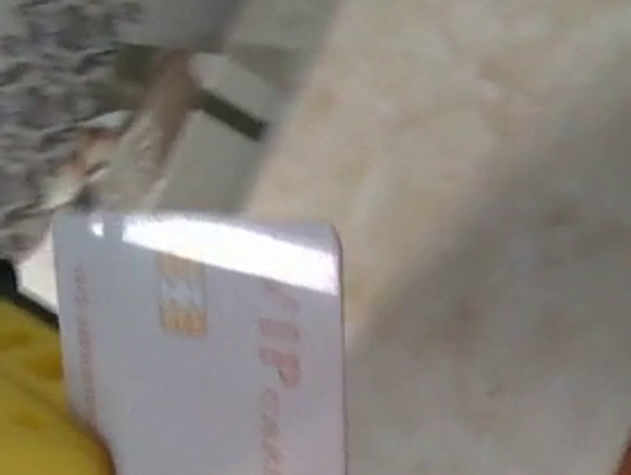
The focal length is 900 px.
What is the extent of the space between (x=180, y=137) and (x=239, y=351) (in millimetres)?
403

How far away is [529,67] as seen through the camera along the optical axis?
36.4 cm

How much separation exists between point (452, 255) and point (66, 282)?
0.757 ft

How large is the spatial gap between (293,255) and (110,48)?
0.583 metres

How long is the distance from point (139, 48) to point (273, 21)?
96 mm

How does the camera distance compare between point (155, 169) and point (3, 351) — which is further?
point (155, 169)

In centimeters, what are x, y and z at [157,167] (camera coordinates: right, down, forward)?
(-8.4, -3.7, 52.4)

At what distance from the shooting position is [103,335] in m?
0.139

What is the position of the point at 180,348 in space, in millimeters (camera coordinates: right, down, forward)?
(-18, 16, 128)

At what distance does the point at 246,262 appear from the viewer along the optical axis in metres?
0.118

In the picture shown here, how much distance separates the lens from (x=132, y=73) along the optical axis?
2.019 feet

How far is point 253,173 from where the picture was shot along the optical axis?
0.521 metres

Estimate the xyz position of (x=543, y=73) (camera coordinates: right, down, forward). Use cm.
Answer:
(9.0, -6.5, 35.6)

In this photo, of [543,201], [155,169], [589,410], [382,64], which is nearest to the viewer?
[589,410]

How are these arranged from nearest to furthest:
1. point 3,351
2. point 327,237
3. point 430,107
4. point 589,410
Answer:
point 327,237 < point 3,351 < point 589,410 < point 430,107

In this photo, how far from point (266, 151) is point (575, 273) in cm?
25.6

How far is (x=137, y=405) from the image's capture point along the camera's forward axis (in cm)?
13.5

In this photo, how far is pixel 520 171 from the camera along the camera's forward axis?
34.4 centimetres

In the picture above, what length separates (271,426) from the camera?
117mm

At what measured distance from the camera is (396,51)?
45.1 centimetres

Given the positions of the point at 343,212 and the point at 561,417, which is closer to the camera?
the point at 561,417

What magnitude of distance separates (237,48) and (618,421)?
1.353 feet

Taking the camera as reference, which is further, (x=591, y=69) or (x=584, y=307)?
(x=591, y=69)
